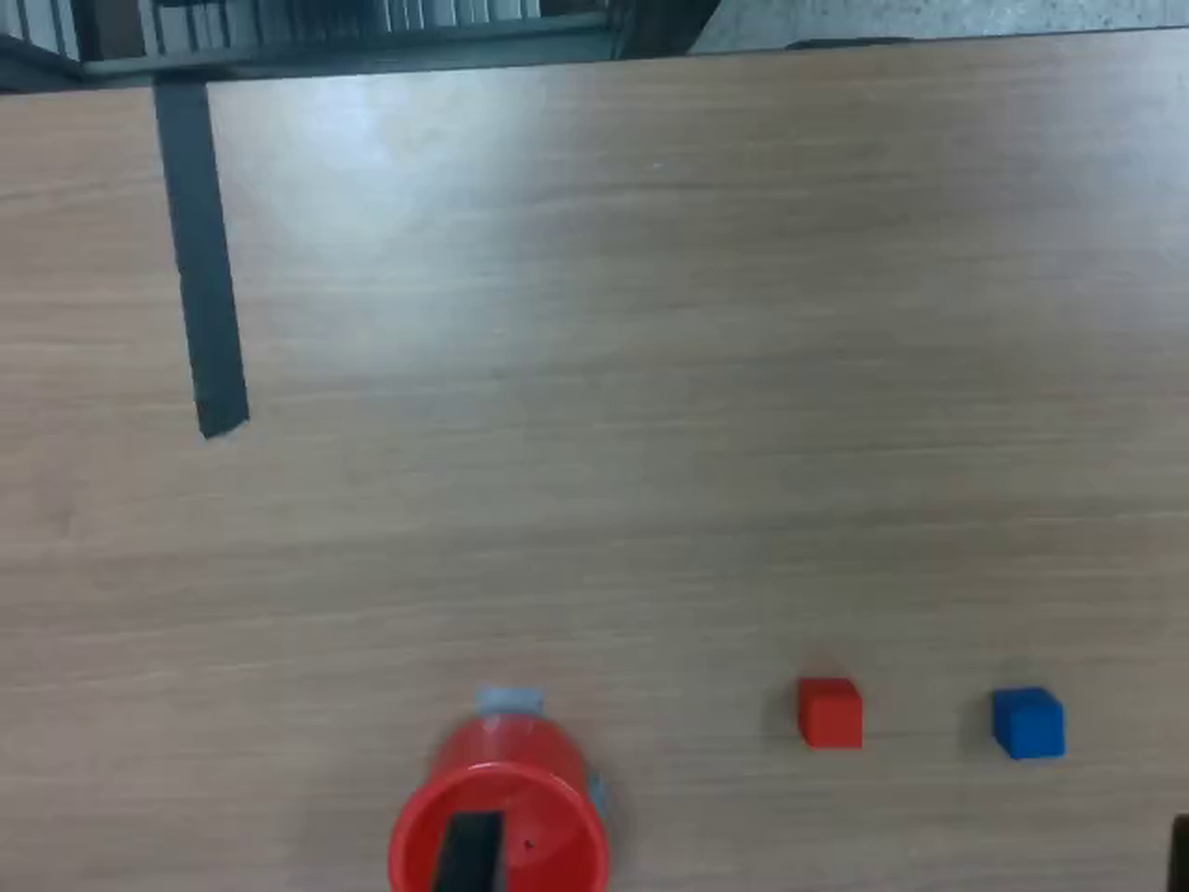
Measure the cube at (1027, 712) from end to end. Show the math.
Actual size ≈ 3.3 cm
Edge pixels: (1026, 688), (1030, 756)
Apparent size = √((1030 − 1026)² + (756 − 688)²) = 68 px
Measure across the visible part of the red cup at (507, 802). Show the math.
Actual size ≈ 8.0 cm
Edge pixels: (407, 802), (595, 802)
Apparent size = 595 − 407 = 188 px
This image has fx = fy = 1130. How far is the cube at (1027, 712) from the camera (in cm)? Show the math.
Distance from the camera = focal length × actual size ÷ apparent size = 1130 × 3.3 ÷ 68 = 54.8 cm
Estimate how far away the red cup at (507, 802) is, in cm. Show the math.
Distance from the camera = focal length × actual size ÷ apparent size = 1130 × 8.0 ÷ 188 = 48.1 cm
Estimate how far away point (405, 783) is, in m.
0.564
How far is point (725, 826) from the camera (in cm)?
57.3
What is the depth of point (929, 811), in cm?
57.5
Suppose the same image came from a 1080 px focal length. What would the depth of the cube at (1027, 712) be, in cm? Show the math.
Distance from the camera = focal length × actual size ÷ apparent size = 1080 × 3.3 ÷ 68 = 52.4 cm
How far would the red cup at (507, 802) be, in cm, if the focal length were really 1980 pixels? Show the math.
Distance from the camera = focal length × actual size ÷ apparent size = 1980 × 8.0 ÷ 188 = 84.3 cm
